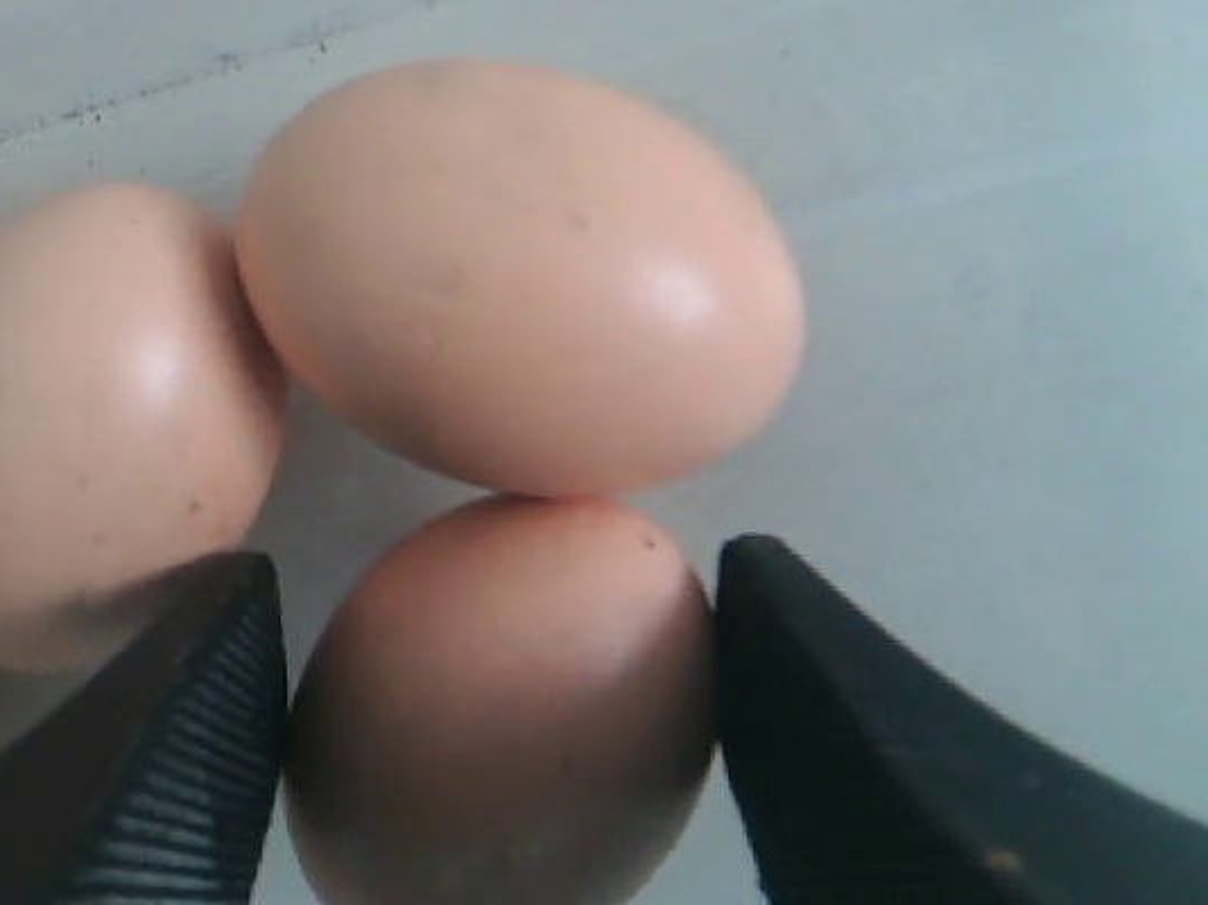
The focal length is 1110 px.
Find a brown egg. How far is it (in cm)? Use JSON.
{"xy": [507, 722], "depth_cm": 9.8}
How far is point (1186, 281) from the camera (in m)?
0.13
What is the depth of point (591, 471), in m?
0.10
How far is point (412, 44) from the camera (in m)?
0.14
